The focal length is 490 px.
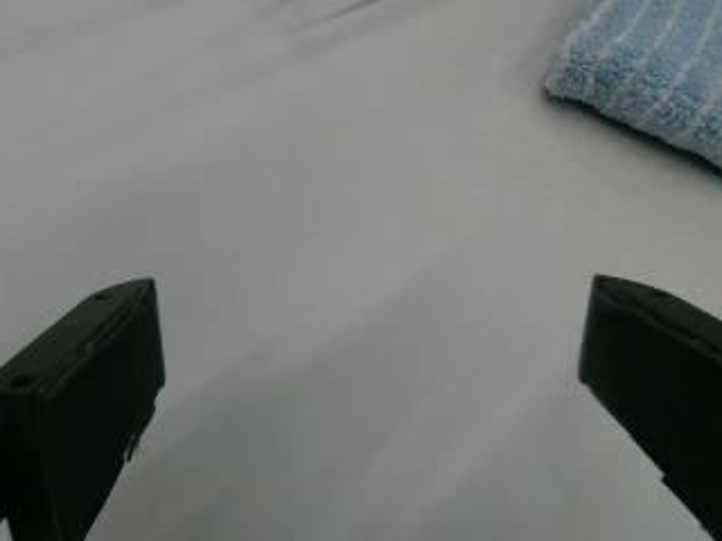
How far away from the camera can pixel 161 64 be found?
18.8 cm

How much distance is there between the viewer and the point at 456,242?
0.165 meters

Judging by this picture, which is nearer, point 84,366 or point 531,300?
point 84,366

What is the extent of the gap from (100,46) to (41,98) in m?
0.035

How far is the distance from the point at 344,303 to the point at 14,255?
0.099 metres

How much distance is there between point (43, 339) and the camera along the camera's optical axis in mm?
68

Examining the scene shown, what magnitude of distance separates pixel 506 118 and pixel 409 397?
12.4cm

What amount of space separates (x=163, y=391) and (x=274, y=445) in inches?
1.28

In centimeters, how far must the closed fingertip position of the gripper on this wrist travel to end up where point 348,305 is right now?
3.3

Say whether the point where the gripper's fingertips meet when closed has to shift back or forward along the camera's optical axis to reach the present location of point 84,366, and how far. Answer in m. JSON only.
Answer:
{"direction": "back", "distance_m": 0.048}

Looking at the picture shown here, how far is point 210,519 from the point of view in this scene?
112 mm

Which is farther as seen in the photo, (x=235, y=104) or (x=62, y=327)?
(x=235, y=104)

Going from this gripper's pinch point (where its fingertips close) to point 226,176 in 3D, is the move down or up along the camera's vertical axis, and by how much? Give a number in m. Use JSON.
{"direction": "up", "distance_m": 0.039}

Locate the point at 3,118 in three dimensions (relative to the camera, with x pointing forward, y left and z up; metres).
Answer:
(0.162, 0.126, 0.054)

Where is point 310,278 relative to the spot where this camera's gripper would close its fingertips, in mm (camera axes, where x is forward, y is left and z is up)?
(35, 16, 5)

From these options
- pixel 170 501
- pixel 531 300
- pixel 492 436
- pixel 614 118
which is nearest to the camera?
pixel 170 501

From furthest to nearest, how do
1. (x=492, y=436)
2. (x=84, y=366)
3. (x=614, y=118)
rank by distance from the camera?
(x=614, y=118) > (x=492, y=436) > (x=84, y=366)

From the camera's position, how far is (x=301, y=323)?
0.462 feet

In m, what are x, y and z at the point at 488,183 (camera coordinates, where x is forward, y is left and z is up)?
(0.180, -0.045, 0.031)

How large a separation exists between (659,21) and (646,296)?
182 mm

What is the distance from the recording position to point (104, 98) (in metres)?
0.174

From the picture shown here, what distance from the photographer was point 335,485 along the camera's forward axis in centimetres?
12.0

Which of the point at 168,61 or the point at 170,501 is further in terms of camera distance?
the point at 168,61

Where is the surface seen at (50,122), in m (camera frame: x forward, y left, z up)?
(0.164, 0.110, 0.052)

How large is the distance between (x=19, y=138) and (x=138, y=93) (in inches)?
1.75

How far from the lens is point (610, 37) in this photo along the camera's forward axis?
20.0 centimetres

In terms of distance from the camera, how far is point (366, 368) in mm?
137
